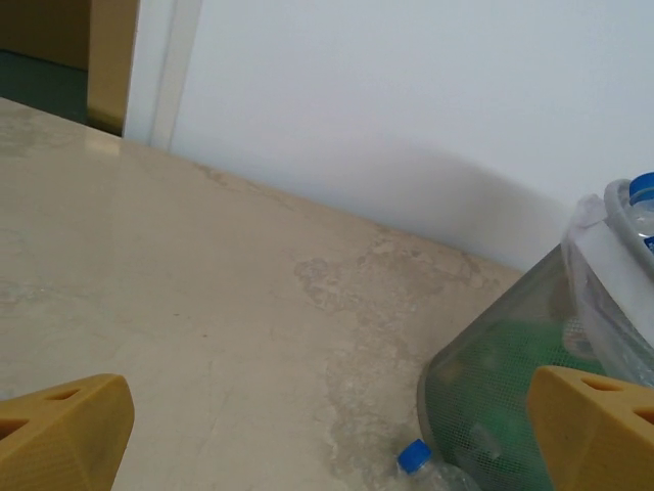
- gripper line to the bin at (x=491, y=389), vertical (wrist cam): Down by 8.1 in.
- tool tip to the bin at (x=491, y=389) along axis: 7.8 in.
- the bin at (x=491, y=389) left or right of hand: Right.
